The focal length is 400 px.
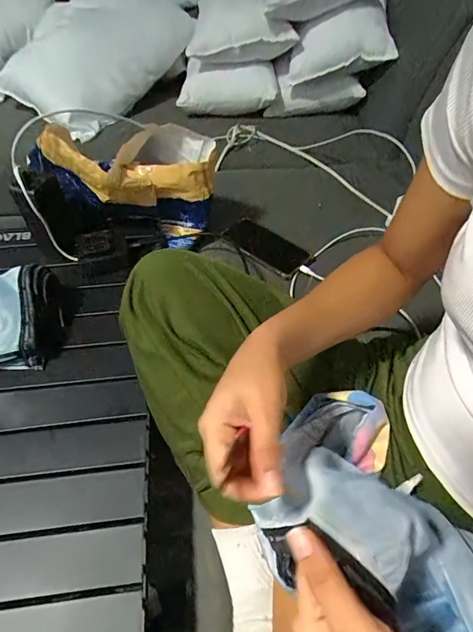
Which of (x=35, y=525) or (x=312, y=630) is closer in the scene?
(x=312, y=630)

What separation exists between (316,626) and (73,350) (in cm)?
45.4

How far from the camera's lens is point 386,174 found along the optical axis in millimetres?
965

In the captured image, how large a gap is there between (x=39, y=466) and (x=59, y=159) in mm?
453

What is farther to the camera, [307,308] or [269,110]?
[269,110]

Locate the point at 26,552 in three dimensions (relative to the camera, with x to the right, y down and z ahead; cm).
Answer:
(-20.8, 23.4, 39.3)

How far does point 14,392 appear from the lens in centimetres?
50.9

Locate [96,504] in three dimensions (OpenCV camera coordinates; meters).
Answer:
(-0.150, 0.203, 0.426)

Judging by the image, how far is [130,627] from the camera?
1.169ft

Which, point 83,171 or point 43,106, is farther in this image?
point 43,106

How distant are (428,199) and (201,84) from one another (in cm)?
84.3

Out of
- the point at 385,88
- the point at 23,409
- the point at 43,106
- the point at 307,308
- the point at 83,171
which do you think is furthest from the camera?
the point at 43,106

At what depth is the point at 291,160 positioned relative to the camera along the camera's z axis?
0.955 m

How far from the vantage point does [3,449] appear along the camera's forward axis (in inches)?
18.23

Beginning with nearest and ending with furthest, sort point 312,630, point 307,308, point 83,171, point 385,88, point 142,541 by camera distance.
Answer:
point 312,630 → point 307,308 → point 142,541 → point 83,171 → point 385,88

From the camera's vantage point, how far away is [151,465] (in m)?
0.463

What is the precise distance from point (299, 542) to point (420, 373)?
9.38 inches

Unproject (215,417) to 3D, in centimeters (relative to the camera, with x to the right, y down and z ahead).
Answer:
(-1.4, 6.9, 26.9)

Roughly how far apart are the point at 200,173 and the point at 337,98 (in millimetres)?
596

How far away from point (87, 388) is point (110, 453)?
100mm

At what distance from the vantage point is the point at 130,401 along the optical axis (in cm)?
50.3

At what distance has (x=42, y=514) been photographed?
417 mm

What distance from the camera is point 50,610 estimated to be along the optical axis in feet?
1.181
